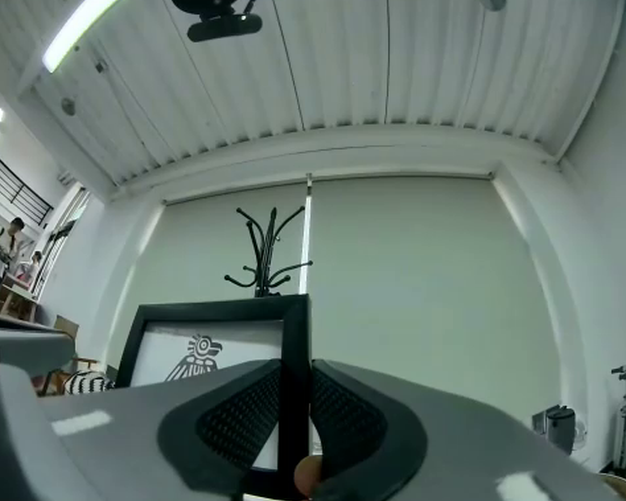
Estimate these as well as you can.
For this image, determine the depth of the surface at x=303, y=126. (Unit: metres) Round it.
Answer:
Roughly 1.60 metres.
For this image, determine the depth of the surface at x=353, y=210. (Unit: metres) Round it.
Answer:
Roughly 1.47 metres.
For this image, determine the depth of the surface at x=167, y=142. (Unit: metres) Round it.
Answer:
Roughly 1.64 metres.
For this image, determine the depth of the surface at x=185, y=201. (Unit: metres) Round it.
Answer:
Roughly 1.92 metres.
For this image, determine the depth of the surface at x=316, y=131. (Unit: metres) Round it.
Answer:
Roughly 1.61 metres.
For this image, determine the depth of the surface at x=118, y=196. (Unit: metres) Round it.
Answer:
Roughly 2.00 metres.
